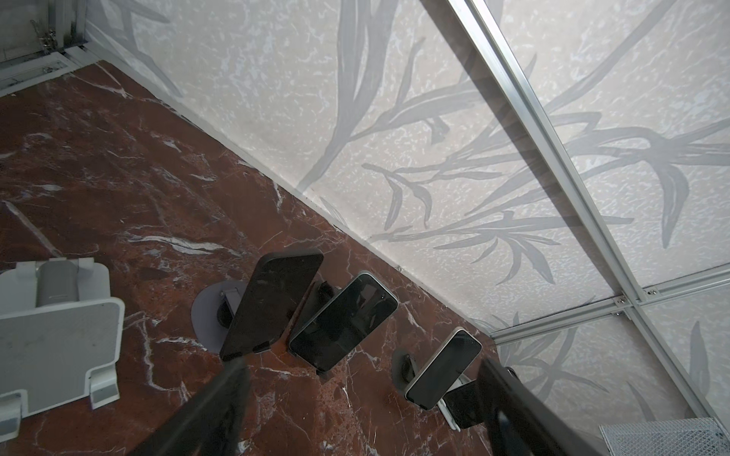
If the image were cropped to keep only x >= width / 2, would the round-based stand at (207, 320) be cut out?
yes
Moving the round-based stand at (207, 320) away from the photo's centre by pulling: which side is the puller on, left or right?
left
